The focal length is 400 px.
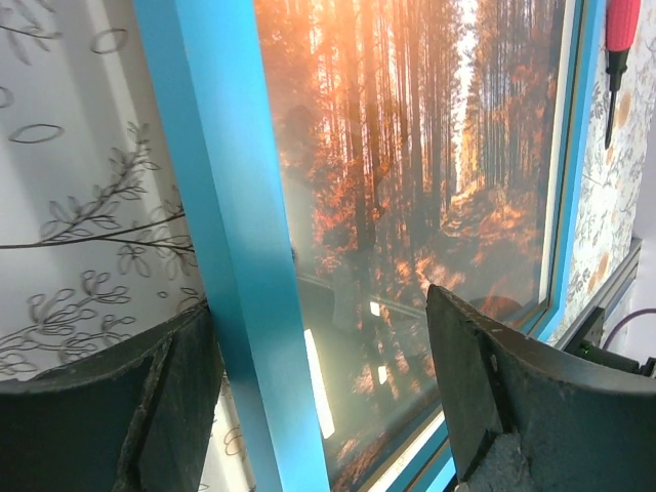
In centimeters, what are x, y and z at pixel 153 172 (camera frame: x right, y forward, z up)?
(-5.7, 12.5, 2.3)

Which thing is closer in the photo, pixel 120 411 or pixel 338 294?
pixel 120 411

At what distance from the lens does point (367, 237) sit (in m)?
0.191

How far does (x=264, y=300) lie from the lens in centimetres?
13.1

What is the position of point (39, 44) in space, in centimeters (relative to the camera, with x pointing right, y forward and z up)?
(-7.5, 10.1, 5.1)

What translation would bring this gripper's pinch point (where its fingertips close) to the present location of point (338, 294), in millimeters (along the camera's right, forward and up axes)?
(4, 36, -2)

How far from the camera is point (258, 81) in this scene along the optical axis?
0.115 m

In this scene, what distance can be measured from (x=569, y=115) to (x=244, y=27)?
0.311m

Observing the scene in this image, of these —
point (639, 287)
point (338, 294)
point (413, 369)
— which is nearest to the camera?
point (338, 294)

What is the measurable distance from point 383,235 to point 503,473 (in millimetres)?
128

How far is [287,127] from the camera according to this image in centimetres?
14.8

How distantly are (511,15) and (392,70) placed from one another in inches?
4.62

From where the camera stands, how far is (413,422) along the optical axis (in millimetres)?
255

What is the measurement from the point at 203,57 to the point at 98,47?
32mm

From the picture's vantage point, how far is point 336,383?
0.196 meters

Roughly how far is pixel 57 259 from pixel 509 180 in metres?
0.268

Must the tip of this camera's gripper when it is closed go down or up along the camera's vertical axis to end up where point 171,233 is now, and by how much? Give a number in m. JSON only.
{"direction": "up", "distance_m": 0.024}

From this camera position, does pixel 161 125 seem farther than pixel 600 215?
No

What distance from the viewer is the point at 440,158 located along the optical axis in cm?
21.9

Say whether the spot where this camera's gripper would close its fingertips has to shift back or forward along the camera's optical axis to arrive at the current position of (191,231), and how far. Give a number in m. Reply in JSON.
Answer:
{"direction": "back", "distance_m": 0.026}

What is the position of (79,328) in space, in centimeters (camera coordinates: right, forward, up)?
(-7.7, 12.1, -2.5)

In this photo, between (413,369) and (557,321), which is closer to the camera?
(413,369)

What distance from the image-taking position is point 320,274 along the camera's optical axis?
6.87 inches

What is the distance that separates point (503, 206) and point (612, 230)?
348mm

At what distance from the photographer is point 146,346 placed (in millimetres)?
90

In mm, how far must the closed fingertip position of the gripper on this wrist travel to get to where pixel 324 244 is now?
31

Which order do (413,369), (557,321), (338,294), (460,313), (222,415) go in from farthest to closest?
(557,321), (413,369), (338,294), (222,415), (460,313)
